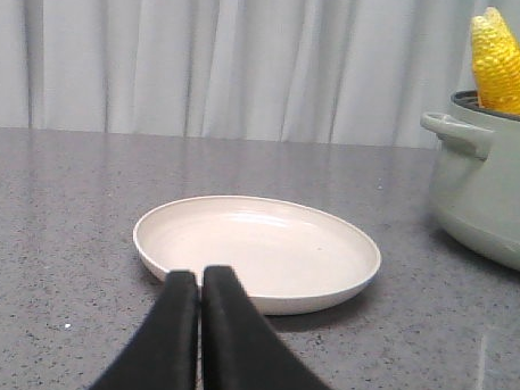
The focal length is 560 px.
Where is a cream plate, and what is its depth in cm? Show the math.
Location: (256, 249)
Edges: (139, 220), (369, 283)
Apparent size = √((369 − 139)² + (283 − 220)²) = 238 px
Real size ≈ 19.3 cm
Depth = focal length × real size ÷ apparent size = 560 × 19.3 ÷ 238 = 45.4 cm
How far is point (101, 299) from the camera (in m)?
0.402
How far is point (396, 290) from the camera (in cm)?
44.4
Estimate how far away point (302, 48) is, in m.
0.882
